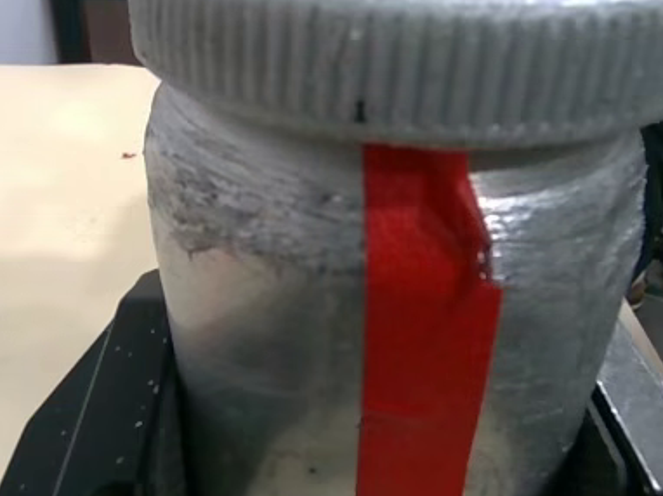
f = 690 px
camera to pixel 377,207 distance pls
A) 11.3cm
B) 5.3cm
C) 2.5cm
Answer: B
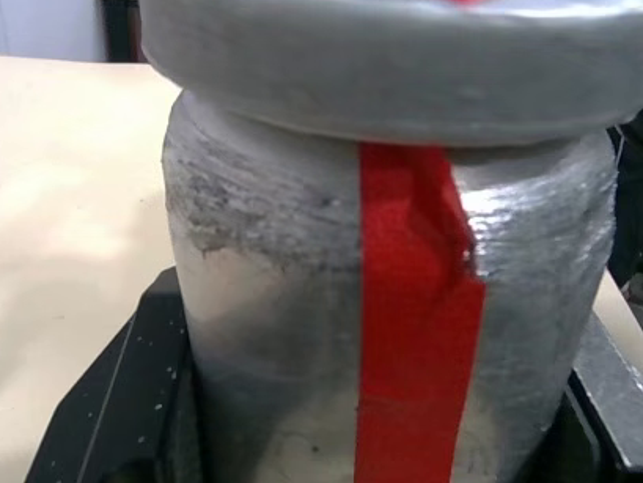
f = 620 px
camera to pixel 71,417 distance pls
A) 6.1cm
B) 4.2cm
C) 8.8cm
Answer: A
